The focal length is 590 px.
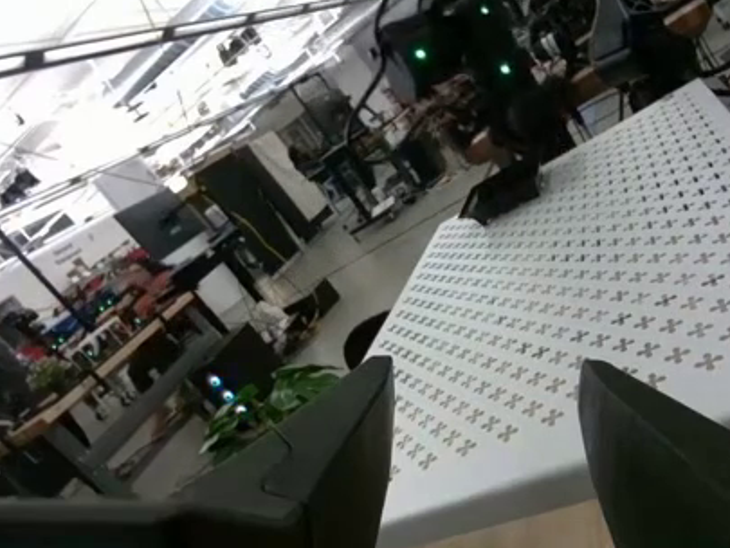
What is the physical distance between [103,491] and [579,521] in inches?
125.96

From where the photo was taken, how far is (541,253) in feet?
1.024

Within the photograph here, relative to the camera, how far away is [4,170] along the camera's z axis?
4.219 m

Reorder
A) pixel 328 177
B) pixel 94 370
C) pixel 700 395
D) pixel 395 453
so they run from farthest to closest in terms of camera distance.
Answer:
pixel 328 177, pixel 94 370, pixel 395 453, pixel 700 395

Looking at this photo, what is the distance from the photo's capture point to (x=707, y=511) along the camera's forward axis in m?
0.061

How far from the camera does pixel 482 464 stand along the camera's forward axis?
0.708 feet

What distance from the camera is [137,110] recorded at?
4.502 metres

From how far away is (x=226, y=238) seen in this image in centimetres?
415.1

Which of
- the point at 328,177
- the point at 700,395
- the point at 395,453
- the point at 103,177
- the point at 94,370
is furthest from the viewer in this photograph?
the point at 328,177

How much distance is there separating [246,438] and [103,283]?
3.556m

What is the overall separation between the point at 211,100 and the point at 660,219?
15.607 feet

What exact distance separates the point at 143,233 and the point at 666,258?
3.748m

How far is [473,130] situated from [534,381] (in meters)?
0.400

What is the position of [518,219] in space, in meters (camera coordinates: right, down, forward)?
(0.104, -0.037, 0.386)

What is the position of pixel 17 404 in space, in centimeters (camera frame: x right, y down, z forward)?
(-170.2, 65.0, 310.6)

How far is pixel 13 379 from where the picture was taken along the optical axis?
10.186 feet

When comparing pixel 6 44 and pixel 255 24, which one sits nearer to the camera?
pixel 6 44

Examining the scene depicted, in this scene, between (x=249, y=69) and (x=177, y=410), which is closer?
(x=177, y=410)

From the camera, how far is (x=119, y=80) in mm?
4436

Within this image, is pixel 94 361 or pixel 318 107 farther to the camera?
pixel 318 107

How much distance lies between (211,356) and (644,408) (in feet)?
11.359

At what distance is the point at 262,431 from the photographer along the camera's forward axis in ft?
1.359

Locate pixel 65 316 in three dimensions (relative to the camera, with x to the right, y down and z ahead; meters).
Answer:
(-1.689, 0.246, 3.570)
